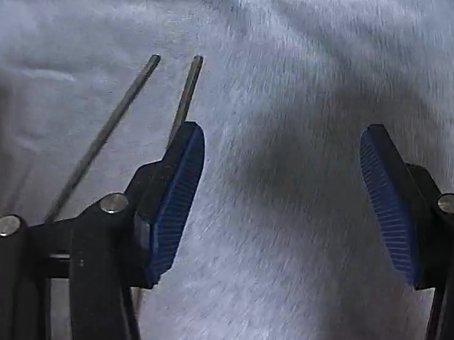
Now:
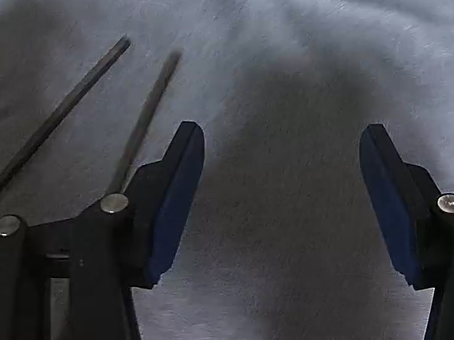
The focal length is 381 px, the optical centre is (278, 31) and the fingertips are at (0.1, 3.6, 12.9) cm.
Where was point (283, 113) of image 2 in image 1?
[292, 88]
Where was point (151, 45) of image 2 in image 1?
[178, 56]
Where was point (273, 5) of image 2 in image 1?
[270, 5]
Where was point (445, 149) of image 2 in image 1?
[430, 92]
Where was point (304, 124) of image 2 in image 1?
[309, 93]
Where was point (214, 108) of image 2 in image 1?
[235, 93]
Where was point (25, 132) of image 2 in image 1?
[83, 146]
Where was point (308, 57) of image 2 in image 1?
[305, 39]
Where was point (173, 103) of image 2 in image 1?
[203, 95]
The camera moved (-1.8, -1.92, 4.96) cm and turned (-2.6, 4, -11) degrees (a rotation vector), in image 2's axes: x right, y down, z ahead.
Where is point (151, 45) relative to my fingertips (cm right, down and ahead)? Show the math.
In image 1: (178, 56)
Lens distortion: small
With the camera's turn undone = (178, 56) rotated by (2.6, -4, 11) degrees = (148, 17)
Disparity in y = 17 - 45 = -28 px
Pixels from centre = 17 - 31 = -14 px
Depth = (focal length * move down - pixels from centre * move ahead) / disparity = (381 * (-1.92) - (-14) * 4.96) / (-28) = (-731.52 - (-69.44)) / (-28) = -662.08 / (-28) = 23.6 cm
Right of the camera ≈ -8.2 cm
Down from the camera ≈ 0.9 cm
Offset = (right, down, depth) - fingertips = (-8.2, 0.9, 23.6) - (0.1, 3.6, 12.9) = (-8.3, -2.7, 10.7) cm
Is that point where the fingertips would close? no
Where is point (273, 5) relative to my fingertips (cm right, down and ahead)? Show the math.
In image 1: (270, 5)
Lens distortion: small
With the camera's turn undone = (270, 5) rotated by (2.6, -4, 11) degrees = (250, -16)
Disparity in x = 250 - 273 = -23 px
Pixels from centre = 250 - 278 = -28 px
Depth = (focal length * move right - pixels from centre * move ahead) / disparity = (381 * (-1.8) - (-28) * 4.96) / (-23) = (-685.8 - (-138.88)) / (-23) = -546.92 / (-23) = 23.8 cm
Right of the camera = (x - centre x) * depth / focal length = (273 - 278) * 23.8 / 381 = -0.3 cm
Down from the camera = (y - centre y) * depth / focal length = (5 - 31) * 23.8 / 381 = -1.6 cm
Offset = (right, down, depth) - fingertips = (-0.3, -1.6, 23.8) - (0.1, 3.6, 12.9) = (-0.4, -5.2, 10.9) cm
Is that point where the fingertips would close? no
